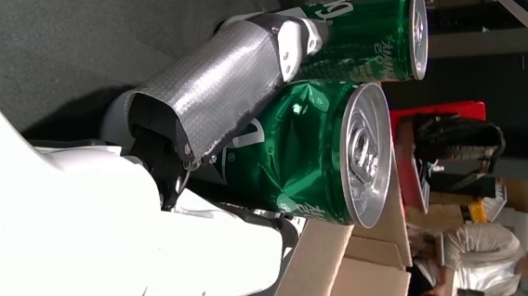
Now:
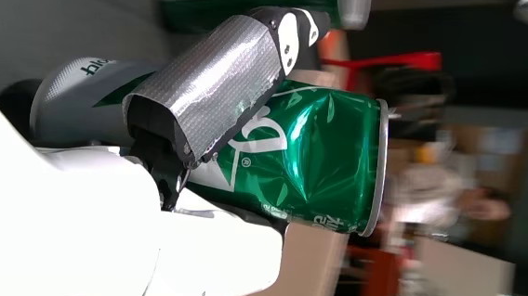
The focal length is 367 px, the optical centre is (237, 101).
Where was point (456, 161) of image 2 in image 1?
[512, 220]
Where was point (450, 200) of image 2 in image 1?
[508, 265]
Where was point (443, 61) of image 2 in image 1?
[487, 111]
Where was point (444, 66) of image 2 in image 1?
[488, 116]
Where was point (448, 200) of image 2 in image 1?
[506, 265]
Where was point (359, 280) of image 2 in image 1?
out of view
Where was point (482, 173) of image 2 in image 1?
out of view
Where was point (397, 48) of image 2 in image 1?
[439, 97]
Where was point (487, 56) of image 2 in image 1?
out of view
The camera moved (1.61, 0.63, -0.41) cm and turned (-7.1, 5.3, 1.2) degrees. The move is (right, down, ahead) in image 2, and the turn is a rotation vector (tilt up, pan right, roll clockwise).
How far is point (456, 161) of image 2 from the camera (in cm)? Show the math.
Match in image 1: (512, 220)
Lens distortion: small
Without the rotation = (512, 220) rotated by (7.1, -5.3, -1.2) degrees = (457, 161)
Parallax in x = 457 - 456 = 1 px, too small to triangulate
Depth ~ 391.8 cm
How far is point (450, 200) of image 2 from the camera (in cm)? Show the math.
Match in image 1: (508, 265)
Lens distortion: small
Without the rotation = (508, 265) rotated by (7.1, -5.3, -1.2) degrees = (451, 201)
Parallax in x = 451 - 450 = 1 px, too small to triangulate
Depth ~ 222.0 cm
